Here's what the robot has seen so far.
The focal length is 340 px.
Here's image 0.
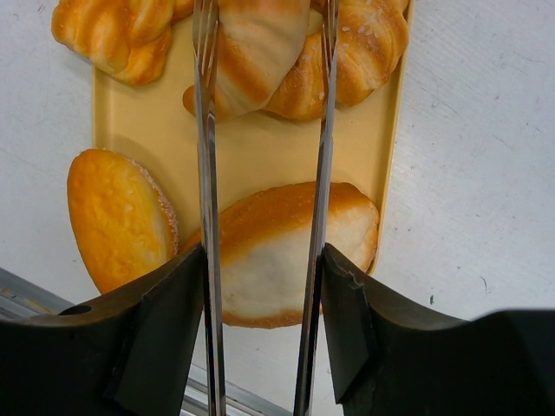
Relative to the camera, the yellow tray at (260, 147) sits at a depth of 26.0 cm.
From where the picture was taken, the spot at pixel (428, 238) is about 27.4 cm away.
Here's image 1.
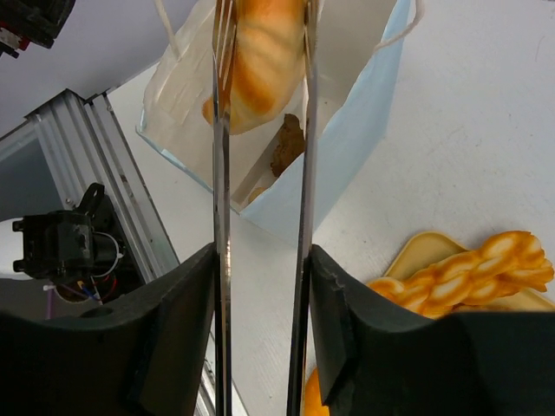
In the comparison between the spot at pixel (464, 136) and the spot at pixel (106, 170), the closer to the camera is the spot at pixel (464, 136).
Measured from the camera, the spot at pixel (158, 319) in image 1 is 7.4 cm away.
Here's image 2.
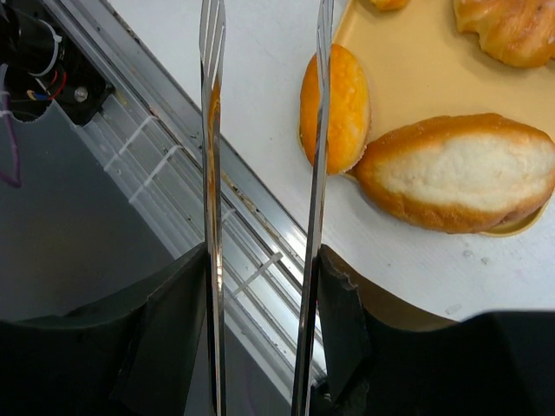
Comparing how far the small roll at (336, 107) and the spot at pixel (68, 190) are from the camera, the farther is the spot at pixel (68, 190).
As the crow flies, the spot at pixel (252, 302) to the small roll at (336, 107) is 22.0 cm.
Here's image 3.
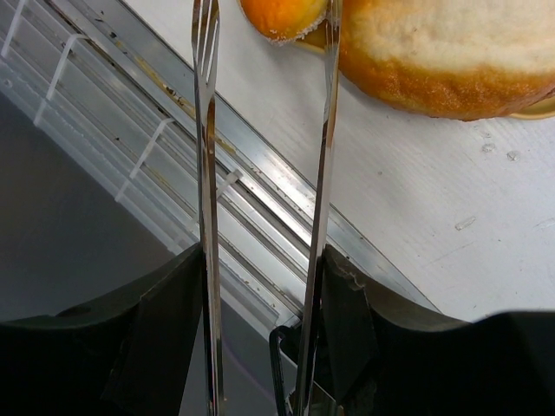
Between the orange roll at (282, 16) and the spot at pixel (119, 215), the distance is 23.5 cm.
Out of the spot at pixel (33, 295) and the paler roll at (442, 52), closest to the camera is the paler roll at (442, 52).
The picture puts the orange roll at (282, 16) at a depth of 16.3 cm.
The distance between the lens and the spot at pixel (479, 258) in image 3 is 24.0 cm.
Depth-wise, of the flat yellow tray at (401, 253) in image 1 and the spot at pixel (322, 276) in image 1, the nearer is the spot at pixel (322, 276) in image 1.
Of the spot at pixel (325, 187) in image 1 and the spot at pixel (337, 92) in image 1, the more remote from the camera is the spot at pixel (337, 92) in image 1.
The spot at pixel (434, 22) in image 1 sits 49.5 cm from the camera.
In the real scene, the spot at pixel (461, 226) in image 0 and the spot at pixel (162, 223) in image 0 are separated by 23.0 cm, point to point.
